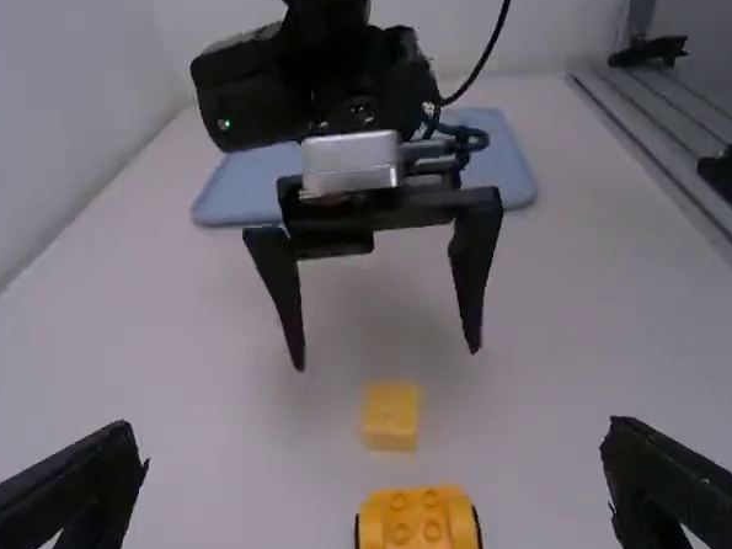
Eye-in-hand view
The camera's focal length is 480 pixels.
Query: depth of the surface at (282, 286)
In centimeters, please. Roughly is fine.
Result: About 25 centimeters from the camera.
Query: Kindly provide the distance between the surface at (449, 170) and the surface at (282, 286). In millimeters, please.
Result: The distance is about 107 millimeters.
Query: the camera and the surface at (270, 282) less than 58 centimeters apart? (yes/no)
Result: Yes.
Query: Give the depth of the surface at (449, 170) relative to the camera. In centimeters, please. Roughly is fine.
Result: 25 centimeters from the camera.
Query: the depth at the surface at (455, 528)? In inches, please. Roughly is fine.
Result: Around 9 inches.
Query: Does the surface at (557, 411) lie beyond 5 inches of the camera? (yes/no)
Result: Yes.
